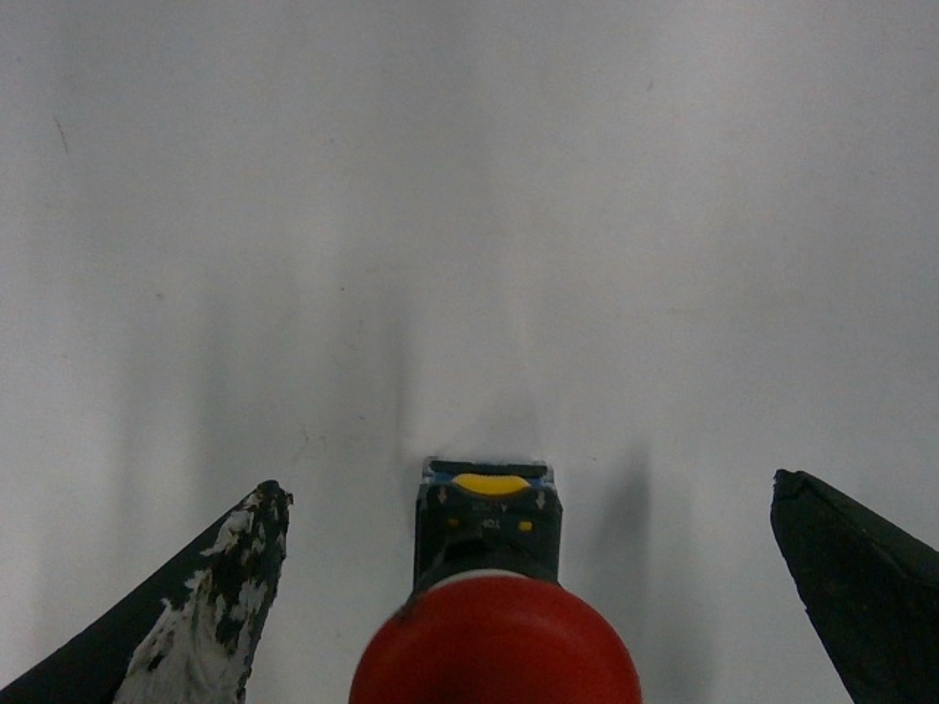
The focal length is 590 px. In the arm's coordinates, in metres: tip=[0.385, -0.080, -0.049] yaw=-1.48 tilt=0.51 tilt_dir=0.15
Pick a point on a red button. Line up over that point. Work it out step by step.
Red button: pixel (493, 653)
Where the gripper would land: (528, 464)
Offset right in the image ≈ -0.006 m
Offset up in the image ≈ -0.011 m
Image right, in the arm's axes = (cos(yaw), sin(yaw)) = (cos(-1.48), sin(-1.48)) = (0.091, -0.996)
Image up, in the arm's axes = (-sin(yaw), cos(yaw)) = (0.996, 0.091)
Move = offset right * image right + offset up * image up = -0.006 * (0.091, -0.996) + (-0.011) * (0.996, 0.091) = (-0.012, 0.005) m
New position = tip + move = (0.385, -0.080) + (-0.012, 0.005) = (0.373, -0.075) m
Length of the move = sqrt((-0.012)^2 + 0.005^2) = 0.013 m
Lined up before moving (within 0.02 m)? 0.013 < 0.02, so yes
